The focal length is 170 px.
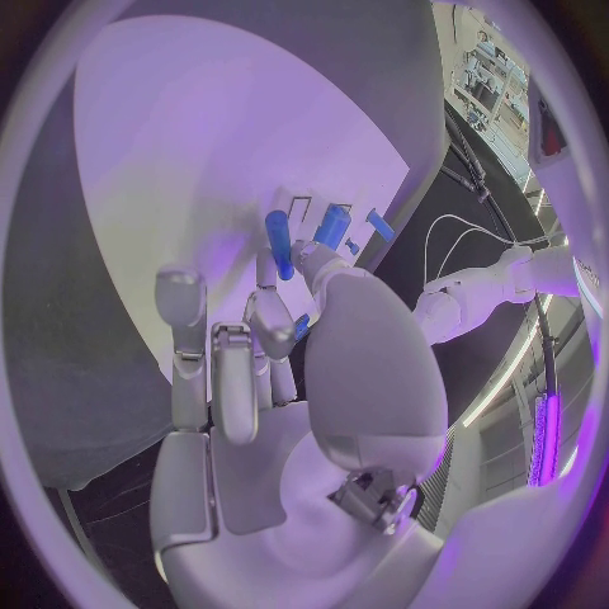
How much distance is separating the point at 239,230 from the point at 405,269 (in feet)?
2.457

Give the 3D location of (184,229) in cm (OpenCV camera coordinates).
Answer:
(-6.2, -3.2, 7.8)

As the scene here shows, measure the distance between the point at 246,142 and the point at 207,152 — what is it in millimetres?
21

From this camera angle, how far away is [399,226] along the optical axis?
504mm

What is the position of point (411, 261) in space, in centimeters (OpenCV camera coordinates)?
(48.5, -14.2, 62.9)

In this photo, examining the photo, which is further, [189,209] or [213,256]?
[213,256]

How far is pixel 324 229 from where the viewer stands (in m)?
0.141

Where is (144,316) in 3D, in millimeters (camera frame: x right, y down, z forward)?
(-104, 7, 87)

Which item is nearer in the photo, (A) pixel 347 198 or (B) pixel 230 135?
(B) pixel 230 135

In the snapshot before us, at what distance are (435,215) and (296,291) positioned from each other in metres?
0.680

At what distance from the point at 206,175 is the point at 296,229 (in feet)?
0.273

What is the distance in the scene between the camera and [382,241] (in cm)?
46.9

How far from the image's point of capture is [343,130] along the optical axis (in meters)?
0.101

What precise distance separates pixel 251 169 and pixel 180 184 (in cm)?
3.9

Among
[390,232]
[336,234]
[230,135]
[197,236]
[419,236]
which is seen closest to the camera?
[230,135]

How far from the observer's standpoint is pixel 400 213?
0.412 meters

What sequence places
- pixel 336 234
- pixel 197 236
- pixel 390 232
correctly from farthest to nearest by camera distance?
pixel 390 232
pixel 336 234
pixel 197 236

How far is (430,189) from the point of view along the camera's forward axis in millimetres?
502

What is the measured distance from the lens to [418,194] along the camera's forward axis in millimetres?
427

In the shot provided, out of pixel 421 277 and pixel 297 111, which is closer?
pixel 297 111

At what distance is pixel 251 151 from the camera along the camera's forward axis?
0.075 m

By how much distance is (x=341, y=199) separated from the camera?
0.538 feet

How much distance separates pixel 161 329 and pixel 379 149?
0.249m
